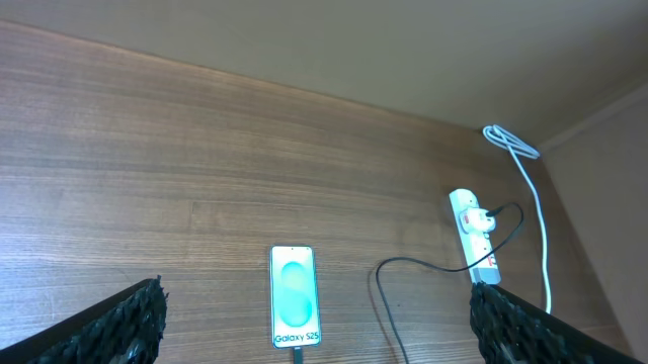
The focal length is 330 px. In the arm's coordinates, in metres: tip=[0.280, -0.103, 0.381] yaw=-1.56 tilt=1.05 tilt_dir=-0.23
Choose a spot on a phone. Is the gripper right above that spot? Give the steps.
Phone: pixel (294, 283)
Going straight down, the gripper lands at: (202, 358)
Gap right in the image ≈ 0.114 m
Gap up in the image ≈ 0.105 m
Image right, in the arm's axes = (cos(yaw), sin(yaw)) = (cos(-1.56), sin(-1.56)) = (0.011, -1.000)
Image up, in the arm's axes = (-sin(yaw), cos(yaw)) = (1.000, 0.011)
Move = gap right * image right + gap up * image up = 0.114 * (0.011, -1.000) + 0.105 * (1.000, 0.011) = (0.106, -0.113) m
Target = tip + move = (0.280, -0.103) + (0.106, -0.113) = (0.386, -0.216) m
Length of the move = sqrt(0.106^2 + (-0.113)^2) = 0.155 m
Lined up (within 0.02 m)? 0.155 >= 0.02, so no
